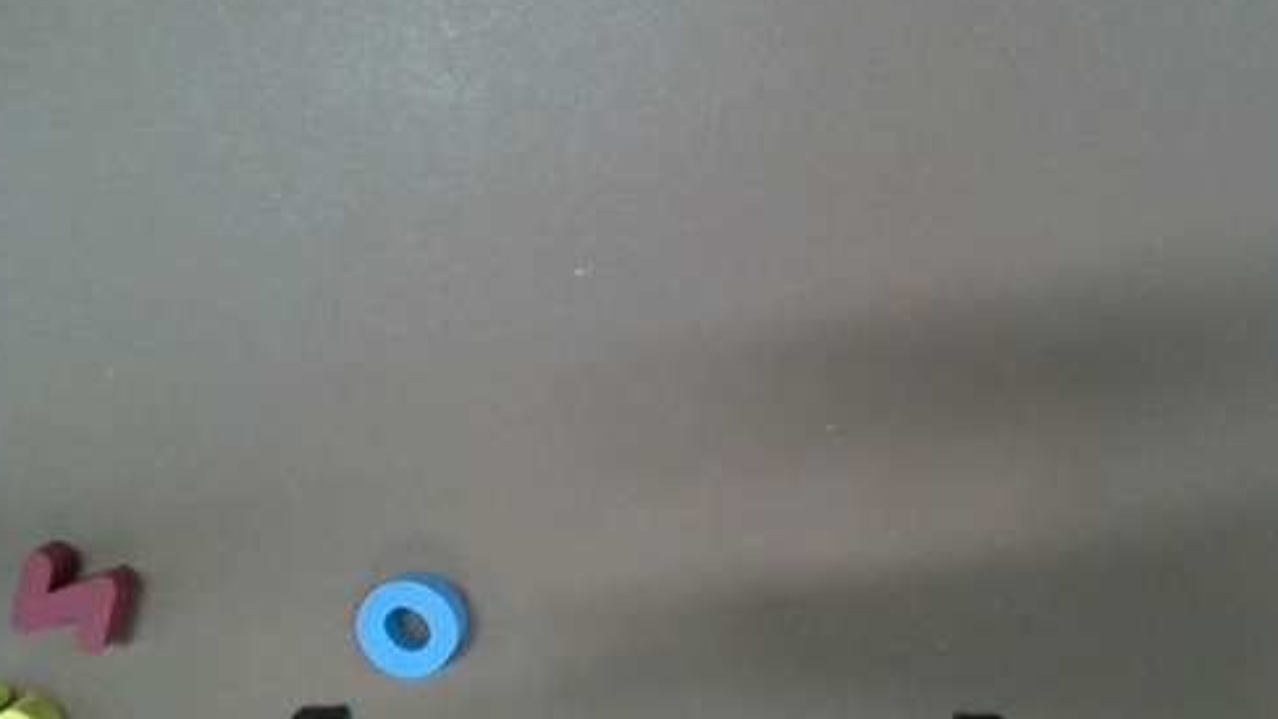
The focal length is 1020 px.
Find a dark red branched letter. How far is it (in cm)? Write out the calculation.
Location: (80, 594)
Edges: (19, 580), (130, 613)
Size in the image = sqrt((130 - 19)^2 + (613 - 580)^2) = 116 px
True size ≈ 2.7 cm
Distance from the camera = focal length * true size / size in the image = 1020 * 2.7 / 116 = 23.7 cm
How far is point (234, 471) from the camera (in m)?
0.25
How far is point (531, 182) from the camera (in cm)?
23.1
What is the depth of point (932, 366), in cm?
23.5
